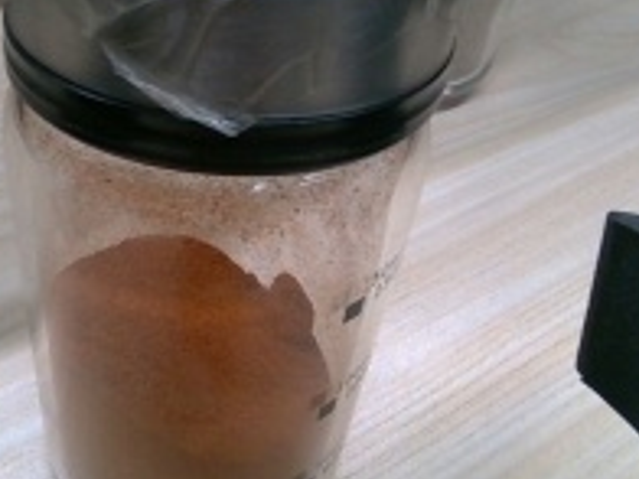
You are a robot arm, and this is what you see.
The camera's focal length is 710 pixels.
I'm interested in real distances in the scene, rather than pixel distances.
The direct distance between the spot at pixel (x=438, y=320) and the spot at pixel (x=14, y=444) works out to 13.0 cm.
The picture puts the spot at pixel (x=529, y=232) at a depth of 27.0 cm.
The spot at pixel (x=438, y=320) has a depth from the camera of 23.1 cm.
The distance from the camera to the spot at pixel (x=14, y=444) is 18.0 cm.
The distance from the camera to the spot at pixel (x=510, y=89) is 34.7 cm.
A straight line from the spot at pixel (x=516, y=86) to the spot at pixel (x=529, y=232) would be 10.6 cm long.
